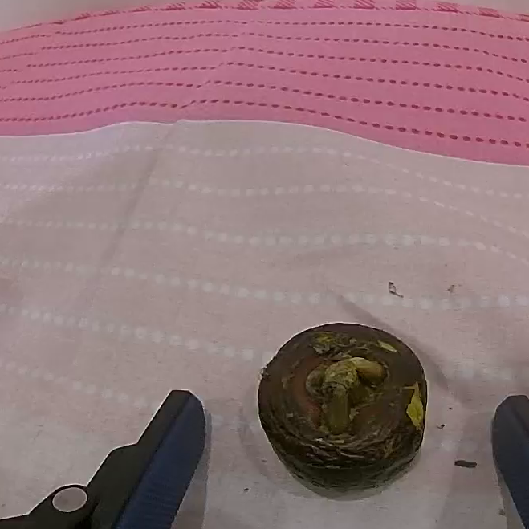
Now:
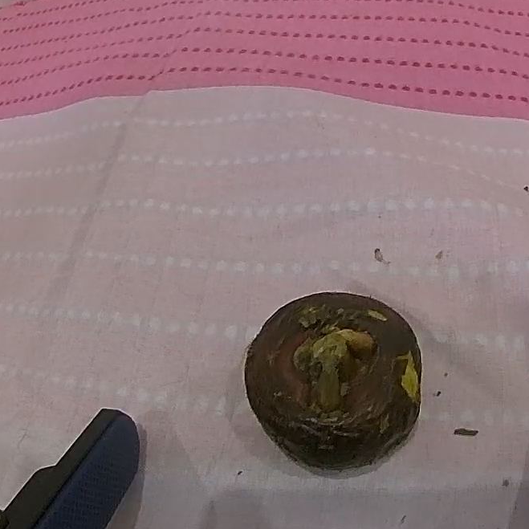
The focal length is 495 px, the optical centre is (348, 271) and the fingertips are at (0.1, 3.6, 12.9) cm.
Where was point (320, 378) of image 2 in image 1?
[330, 402]
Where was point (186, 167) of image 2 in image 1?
[214, 194]
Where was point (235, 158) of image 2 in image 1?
[261, 189]
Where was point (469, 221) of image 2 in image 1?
[481, 259]
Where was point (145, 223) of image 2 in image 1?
[172, 245]
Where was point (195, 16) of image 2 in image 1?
[229, 49]
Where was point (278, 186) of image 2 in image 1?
[300, 217]
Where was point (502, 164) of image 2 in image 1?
[516, 209]
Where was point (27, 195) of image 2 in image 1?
[58, 209]
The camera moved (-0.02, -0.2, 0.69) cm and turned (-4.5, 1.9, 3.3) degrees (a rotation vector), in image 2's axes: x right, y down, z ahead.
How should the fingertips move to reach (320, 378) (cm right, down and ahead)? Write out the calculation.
Match in image 1: (330, 402)
Lens distortion: small
With the camera's turn undone = (330, 402) rotated by (4.5, -1.9, -3.3) degrees = (320, 363)
Disparity in y = 363 - 378 = -15 px
Pixels from centre = 363 - 271 = 92 px
Depth = (focal length × move down - pixels from centre × move ahead) / disparity = (495 × (-0.2) - 92 × 0.69) / (-15) = (-99 - 63.48) / (-15) = -162.48 / (-15) = 10.8 cm
Right of the camera = (x - centre x) × depth / focal length = (320 - 348) × 10.8 / 495 = -0.6 cm
Down from the camera = (y - centre y) × depth / focal length = (378 - 271) × 10.8 / 495 = 2.3 cm
Offset = (right, down, depth) - fingertips = (-0.6, 2.3, 10.8) - (0.1, 3.6, 12.9) = (-0.7, -1.3, -2.1) cm
Between the fingers? maybe
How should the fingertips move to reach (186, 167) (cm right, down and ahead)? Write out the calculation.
Match in image 1: (214, 194)
Lens distortion: small
With the camera's turn undone = (214, 194) rotated by (4.5, -1.9, -3.3) degrees = (189, 161)
Disparity in y = 161 - 167 = -6 px, too small to triangulate
Depth by eye ≈ 15.6 cm
Right of the camera ≈ -5.4 cm
Down from the camera ≈ -3.5 cm
Offset = (right, down, depth) - fingertips = (-5.4, -3.5, 15.6) - (0.1, 3.6, 12.9) = (-5.5, -7.1, 2.7) cm
Between the fingers? no
